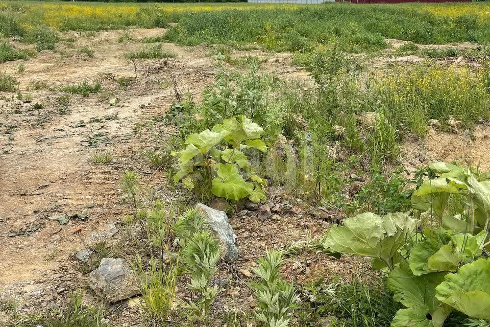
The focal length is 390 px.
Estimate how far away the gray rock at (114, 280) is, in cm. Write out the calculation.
Endpoints: (89, 280), (138, 280)
Physical span ≈ 29.9 cm
Apparent span = 138 − 89 = 49 px
Distance = focal length × physical span ÷ apparent span = 390 × 29.9 ÷ 49 = 238.0 cm
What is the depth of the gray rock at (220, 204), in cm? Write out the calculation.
Endpoints: (209, 205), (228, 205)
Physical span ≈ 16.0 cm
Apparent span = 228 − 209 = 19 px
Distance = focal length × physical span ÷ apparent span = 390 × 16.0 ÷ 19 = 328.4 cm
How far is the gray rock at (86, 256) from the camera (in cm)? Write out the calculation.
Endpoints: (75, 255), (94, 255)
Physical span ≈ 13.5 cm
Apparent span = 94 − 75 = 19 px
Distance = focal length × physical span ÷ apparent span = 390 × 13.5 ÷ 19 = 277.1 cm
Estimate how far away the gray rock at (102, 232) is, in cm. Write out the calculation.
Endpoints: (89, 239), (115, 226)
Physical span ≈ 22.4 cm
Apparent span = √((115 − 89)² + (239 − 226)²) = 29 px
Distance = focal length × physical span ÷ apparent span = 390 × 22.4 ÷ 29 = 301.2 cm
